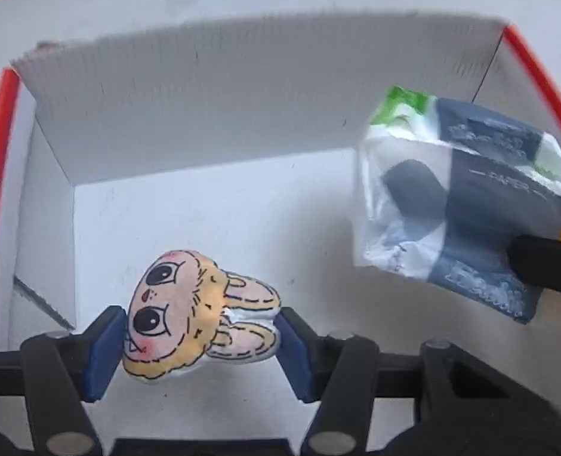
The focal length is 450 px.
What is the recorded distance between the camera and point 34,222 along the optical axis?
0.187 m

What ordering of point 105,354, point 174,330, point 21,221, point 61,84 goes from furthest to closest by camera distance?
point 61,84 → point 21,221 → point 174,330 → point 105,354

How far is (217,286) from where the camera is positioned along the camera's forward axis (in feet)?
0.482

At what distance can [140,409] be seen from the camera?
207 millimetres

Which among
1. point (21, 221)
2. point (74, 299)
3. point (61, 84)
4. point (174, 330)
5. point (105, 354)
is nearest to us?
point (105, 354)

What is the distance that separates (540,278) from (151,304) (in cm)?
13.1

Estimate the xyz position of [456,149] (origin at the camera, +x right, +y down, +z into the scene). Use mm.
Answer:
(61, -26, 143)

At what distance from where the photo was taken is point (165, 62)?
20.4cm

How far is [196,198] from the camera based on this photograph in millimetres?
268

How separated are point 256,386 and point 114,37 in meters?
0.187

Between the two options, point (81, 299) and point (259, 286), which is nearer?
point (259, 286)

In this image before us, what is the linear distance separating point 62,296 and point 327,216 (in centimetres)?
15.9

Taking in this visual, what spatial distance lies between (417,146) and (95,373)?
0.124 metres

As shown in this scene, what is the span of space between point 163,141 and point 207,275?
129 millimetres

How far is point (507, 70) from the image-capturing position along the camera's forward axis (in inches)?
8.92

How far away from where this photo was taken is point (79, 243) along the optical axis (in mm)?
248

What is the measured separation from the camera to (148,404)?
0.685ft

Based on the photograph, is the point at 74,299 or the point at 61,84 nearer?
the point at 61,84

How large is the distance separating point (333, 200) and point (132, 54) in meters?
0.147

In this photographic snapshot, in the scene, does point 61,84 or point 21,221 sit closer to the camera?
point 21,221

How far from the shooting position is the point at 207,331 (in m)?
0.138

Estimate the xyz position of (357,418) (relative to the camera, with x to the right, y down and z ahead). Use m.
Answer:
(0.014, 0.032, 0.069)

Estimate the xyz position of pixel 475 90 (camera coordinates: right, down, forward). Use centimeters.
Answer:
(13.1, -8.7, 26.3)
